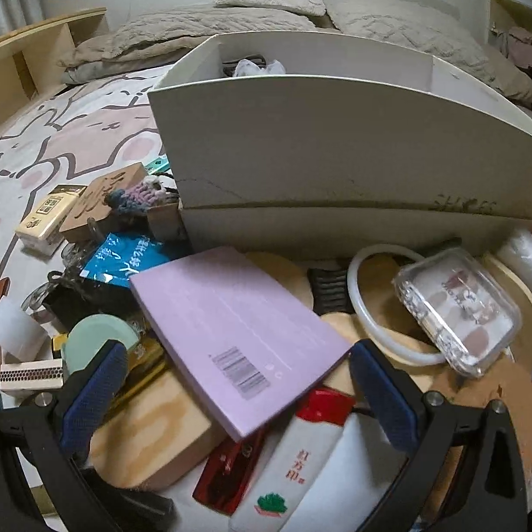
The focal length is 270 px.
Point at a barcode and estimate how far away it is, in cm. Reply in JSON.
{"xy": [243, 374], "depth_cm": 9.5}
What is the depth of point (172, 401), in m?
0.10
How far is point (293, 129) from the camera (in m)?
0.10
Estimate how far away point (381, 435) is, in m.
0.09
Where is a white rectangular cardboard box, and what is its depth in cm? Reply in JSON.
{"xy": [365, 123], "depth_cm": 9.5}
